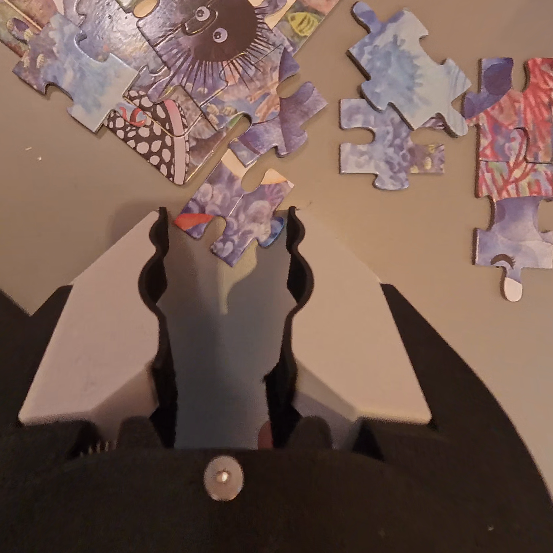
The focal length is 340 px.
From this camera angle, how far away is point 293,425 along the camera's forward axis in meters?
0.162

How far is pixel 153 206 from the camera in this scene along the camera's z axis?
0.146m

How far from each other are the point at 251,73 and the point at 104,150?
76 millimetres

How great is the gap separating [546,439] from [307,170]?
160 millimetres

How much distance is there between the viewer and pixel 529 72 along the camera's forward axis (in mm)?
163

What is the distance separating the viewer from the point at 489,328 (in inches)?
6.74

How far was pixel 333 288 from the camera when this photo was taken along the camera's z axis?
0.094m

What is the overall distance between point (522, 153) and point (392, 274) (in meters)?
0.080

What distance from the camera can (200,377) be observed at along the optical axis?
0.511ft

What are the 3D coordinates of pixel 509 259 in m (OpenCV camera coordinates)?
(0.101, -0.009, 0.169)

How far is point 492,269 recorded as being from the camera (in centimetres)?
16.9

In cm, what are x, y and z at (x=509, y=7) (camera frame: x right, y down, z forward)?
(10.4, -12.3, 16.0)

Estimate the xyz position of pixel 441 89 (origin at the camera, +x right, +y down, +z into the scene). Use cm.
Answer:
(7.2, -8.5, 15.8)

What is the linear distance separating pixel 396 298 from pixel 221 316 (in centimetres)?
8.4

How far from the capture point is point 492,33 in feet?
0.527

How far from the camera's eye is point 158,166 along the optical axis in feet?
0.473
